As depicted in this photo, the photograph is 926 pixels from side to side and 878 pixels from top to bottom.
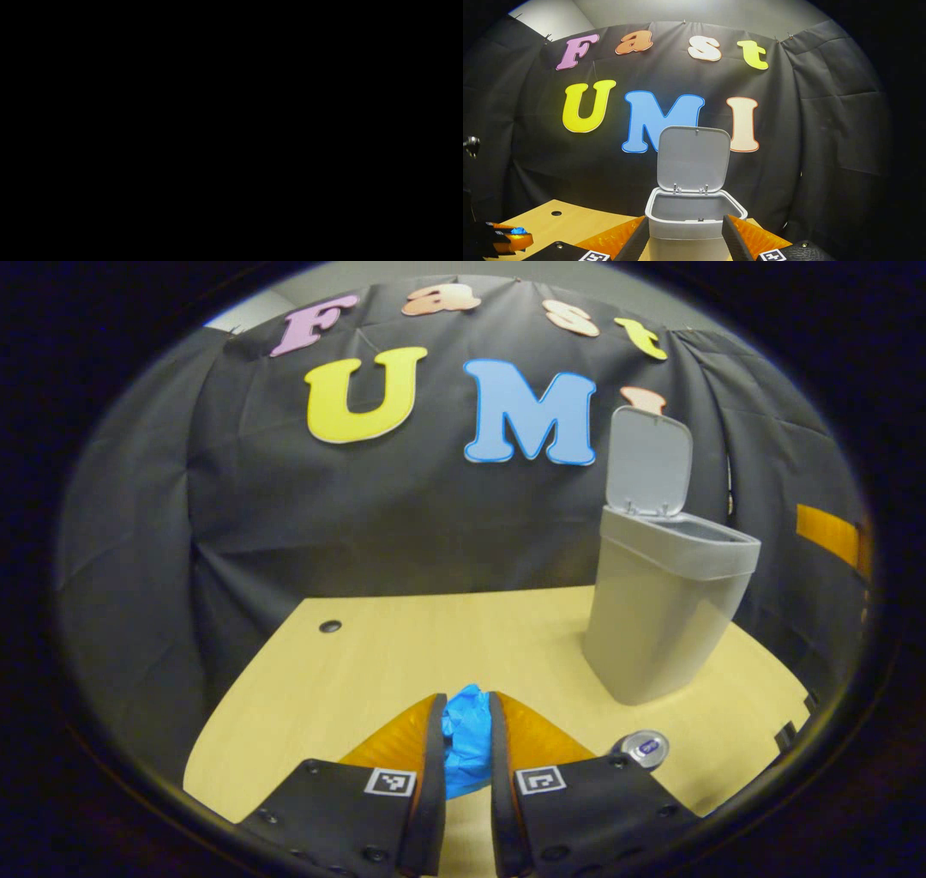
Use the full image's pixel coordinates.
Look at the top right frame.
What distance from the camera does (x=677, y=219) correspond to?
15.84 inches

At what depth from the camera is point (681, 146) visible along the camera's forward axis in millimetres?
406

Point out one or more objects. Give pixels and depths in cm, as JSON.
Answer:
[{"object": "bin", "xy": [690, 252], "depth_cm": 21.7}]

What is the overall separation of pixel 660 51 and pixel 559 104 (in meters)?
0.617

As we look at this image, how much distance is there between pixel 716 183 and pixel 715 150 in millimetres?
111

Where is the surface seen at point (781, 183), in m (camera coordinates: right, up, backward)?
(0.485, -0.306, -0.721)

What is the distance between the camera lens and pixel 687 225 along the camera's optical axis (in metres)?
0.216

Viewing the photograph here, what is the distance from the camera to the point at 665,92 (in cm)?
69.3

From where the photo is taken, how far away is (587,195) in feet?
1.863

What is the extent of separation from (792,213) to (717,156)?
71.3cm

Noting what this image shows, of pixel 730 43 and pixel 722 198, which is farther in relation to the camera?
pixel 730 43

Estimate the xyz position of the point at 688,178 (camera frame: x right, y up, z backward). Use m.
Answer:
(-0.016, -0.151, -0.417)

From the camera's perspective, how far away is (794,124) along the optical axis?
2.522 feet

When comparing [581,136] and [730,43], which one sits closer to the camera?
[581,136]

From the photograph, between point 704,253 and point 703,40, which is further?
point 703,40

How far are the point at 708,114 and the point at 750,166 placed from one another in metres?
0.348

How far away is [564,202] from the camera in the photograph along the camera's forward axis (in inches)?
20.99

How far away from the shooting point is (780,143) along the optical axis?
0.747 meters
